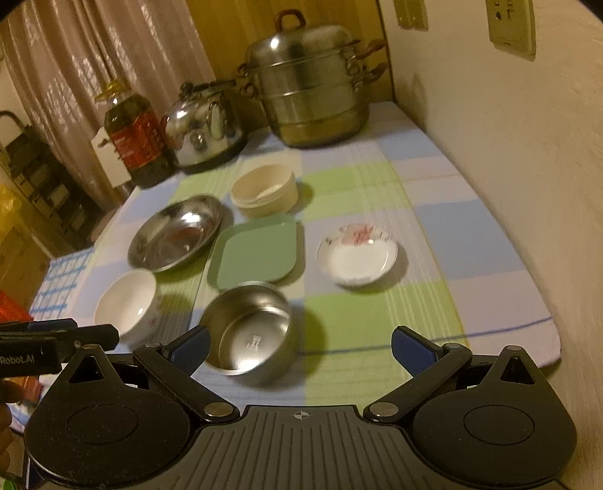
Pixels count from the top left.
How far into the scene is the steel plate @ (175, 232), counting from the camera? The range from the camera to the steel plate @ (175, 232) is 21.1 in.
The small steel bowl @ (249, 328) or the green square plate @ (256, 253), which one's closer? Of the green square plate @ (256, 253) and the small steel bowl @ (249, 328), the camera is closer to the small steel bowl.
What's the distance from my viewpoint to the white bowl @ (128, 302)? The range from the camera to the white bowl @ (128, 302) is 15.2 in.
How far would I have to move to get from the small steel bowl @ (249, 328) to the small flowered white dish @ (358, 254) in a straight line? The distance of the small steel bowl @ (249, 328) from the small flowered white dish @ (358, 254) is about 6.8 in.
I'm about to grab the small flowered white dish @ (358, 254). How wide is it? The true width of the small flowered white dish @ (358, 254) is 3.8 in.
